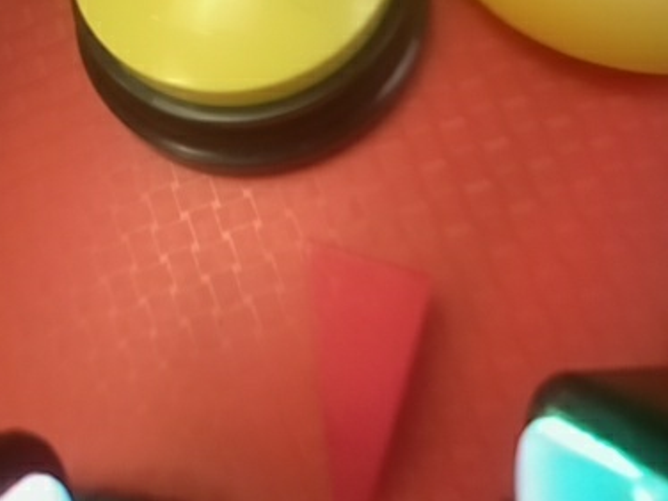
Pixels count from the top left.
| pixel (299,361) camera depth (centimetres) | 14.0 |
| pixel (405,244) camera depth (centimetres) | 14.3 |
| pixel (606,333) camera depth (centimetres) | 14.0 |
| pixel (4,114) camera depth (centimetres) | 15.1 |
